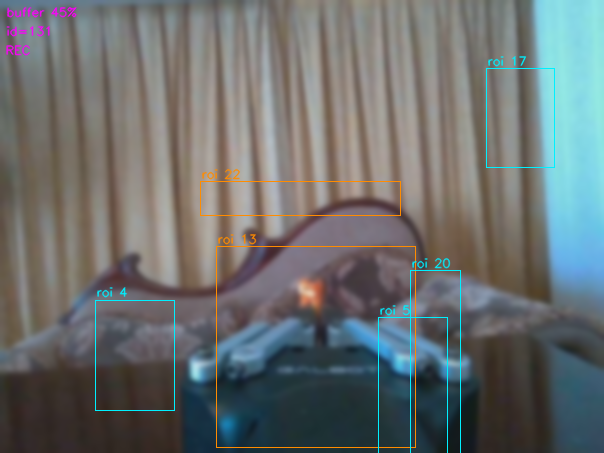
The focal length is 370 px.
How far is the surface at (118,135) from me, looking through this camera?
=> I'd estimate 2.22 metres.
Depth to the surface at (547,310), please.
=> It's roughly 0.90 metres from the lens.
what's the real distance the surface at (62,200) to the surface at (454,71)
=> ~2.54 metres
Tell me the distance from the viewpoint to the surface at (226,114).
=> That's 2.24 metres.
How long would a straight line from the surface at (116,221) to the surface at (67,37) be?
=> Roughly 1.12 metres in a straight line.
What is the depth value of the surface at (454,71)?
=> The depth is 2.31 metres.
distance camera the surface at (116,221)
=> It's about 2.23 metres away.
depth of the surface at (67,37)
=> I'd estimate 2.18 metres.
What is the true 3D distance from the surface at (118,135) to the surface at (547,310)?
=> approx 2.28 metres
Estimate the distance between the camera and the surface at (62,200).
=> I'd say 2.20 metres.
